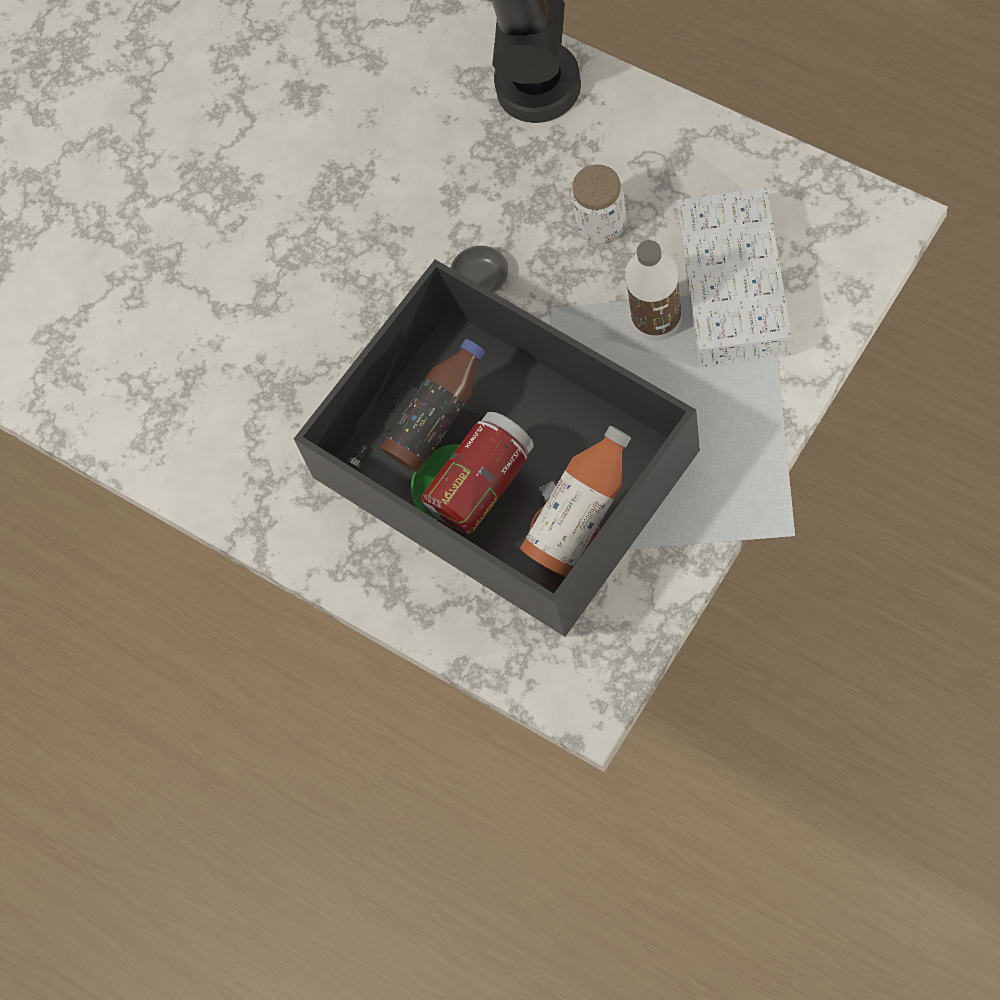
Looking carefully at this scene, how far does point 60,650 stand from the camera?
3725 mm

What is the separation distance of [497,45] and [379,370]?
0.46m

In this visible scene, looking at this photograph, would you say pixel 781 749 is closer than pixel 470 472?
No

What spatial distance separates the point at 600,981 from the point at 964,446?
1.10 meters

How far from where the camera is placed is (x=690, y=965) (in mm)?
3378

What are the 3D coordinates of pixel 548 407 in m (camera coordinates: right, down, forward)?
(0.063, -0.119, 2.769)

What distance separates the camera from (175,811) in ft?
11.76

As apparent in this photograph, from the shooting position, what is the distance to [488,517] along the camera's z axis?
271.8 cm

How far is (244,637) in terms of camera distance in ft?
12.12

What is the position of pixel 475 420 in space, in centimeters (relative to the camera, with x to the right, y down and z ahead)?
(-3.2, -10.3, 276.5)

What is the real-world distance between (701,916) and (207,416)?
119.5cm

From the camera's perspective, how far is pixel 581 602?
262.6 centimetres

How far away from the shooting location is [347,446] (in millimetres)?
2782

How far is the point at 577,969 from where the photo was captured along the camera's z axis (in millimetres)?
3397

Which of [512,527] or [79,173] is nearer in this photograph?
[512,527]

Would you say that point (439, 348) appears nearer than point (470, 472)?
No

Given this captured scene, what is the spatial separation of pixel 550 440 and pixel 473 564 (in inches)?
8.69
